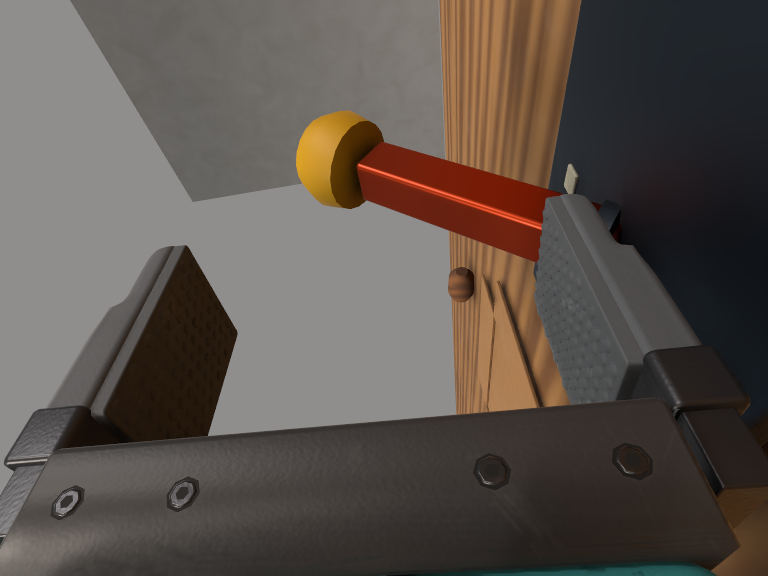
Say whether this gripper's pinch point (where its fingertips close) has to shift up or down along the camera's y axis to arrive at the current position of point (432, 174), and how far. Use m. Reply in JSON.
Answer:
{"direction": "up", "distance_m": 0.036}

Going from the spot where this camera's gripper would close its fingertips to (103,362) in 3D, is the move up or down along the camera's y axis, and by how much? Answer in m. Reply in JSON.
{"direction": "down", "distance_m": 0.020}

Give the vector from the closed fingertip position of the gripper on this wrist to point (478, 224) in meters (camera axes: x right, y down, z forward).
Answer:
(0.036, -0.017, 0.022)

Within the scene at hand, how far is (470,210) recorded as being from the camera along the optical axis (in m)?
0.151

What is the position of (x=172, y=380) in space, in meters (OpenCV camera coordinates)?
(-0.051, 0.022, 0.109)

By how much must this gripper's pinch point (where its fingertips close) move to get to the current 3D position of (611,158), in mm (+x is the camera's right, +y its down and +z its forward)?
(71, -34, 2)

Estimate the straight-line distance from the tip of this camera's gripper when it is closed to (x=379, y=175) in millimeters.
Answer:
52

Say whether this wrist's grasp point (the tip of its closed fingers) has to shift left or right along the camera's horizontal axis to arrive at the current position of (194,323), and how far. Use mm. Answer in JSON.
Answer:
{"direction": "left", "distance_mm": 47}

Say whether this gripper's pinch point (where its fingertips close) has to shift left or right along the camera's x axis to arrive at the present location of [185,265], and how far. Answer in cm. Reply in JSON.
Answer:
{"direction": "left", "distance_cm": 4.9}

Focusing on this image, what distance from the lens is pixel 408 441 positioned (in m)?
0.064

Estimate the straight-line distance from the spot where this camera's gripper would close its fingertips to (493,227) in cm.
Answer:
4.7

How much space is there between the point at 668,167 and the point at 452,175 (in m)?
0.069

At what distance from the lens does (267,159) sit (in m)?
7.461

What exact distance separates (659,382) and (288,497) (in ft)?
0.195

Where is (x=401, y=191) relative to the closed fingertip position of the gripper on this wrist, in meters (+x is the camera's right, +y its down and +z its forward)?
(0.010, -0.031, 0.034)

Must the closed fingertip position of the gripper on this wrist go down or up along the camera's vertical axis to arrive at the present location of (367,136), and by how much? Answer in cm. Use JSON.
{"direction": "up", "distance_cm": 5.6}

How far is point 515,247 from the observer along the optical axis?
0.151m

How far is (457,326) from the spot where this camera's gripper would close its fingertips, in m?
0.740

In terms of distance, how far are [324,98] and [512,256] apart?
706.5cm

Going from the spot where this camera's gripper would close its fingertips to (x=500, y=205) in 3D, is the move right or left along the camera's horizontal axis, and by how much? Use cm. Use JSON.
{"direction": "right", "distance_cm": 4.1}
